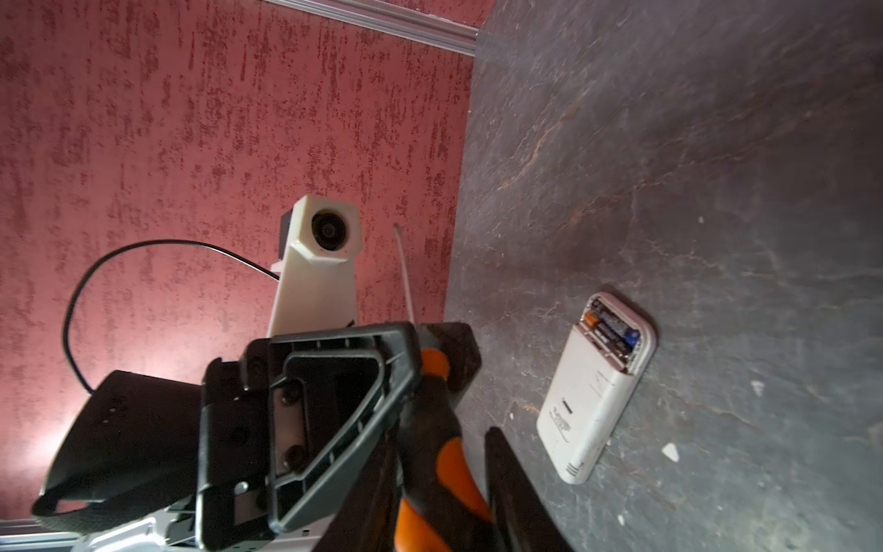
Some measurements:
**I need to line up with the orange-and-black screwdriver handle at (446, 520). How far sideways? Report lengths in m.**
0.003 right

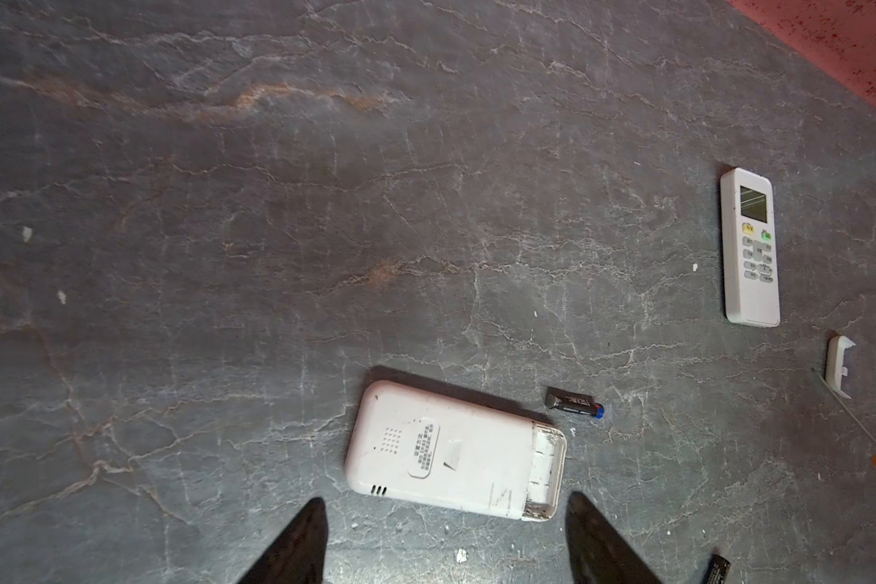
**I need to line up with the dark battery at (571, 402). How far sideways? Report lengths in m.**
0.085 right

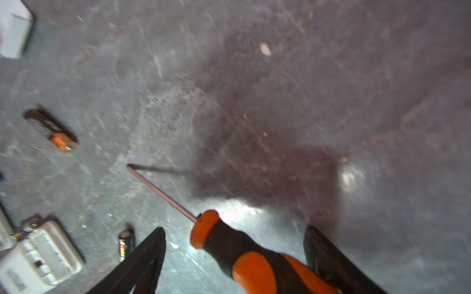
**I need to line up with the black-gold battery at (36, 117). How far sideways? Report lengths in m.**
0.149 left

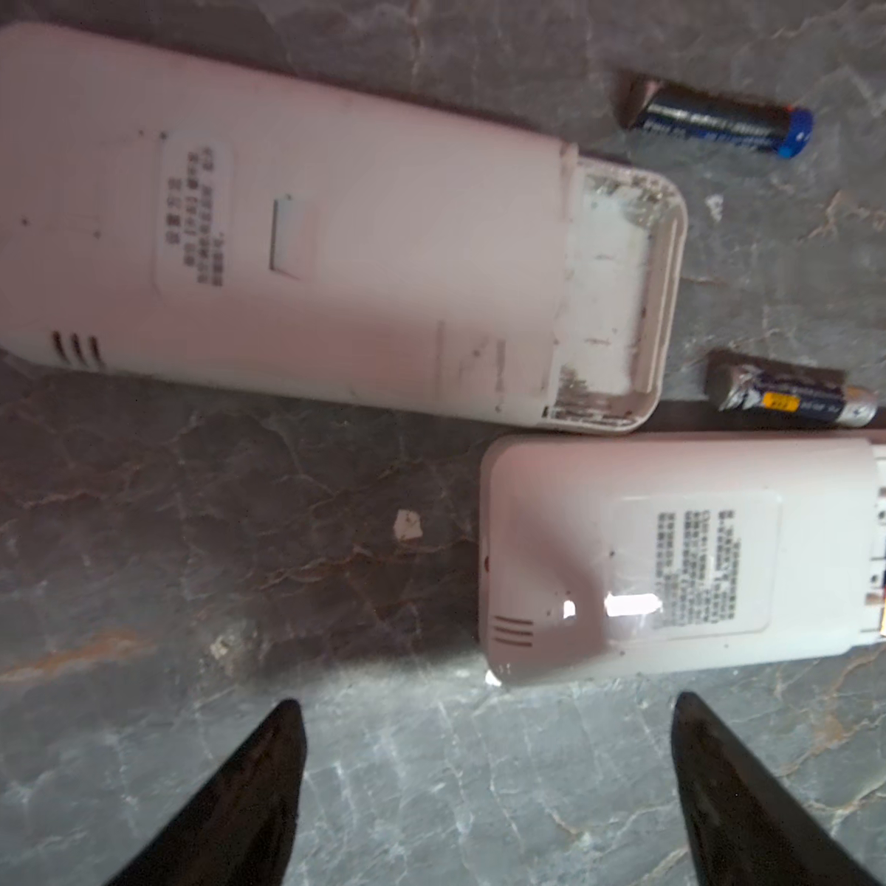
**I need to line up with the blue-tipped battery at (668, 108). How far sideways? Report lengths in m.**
0.040 right

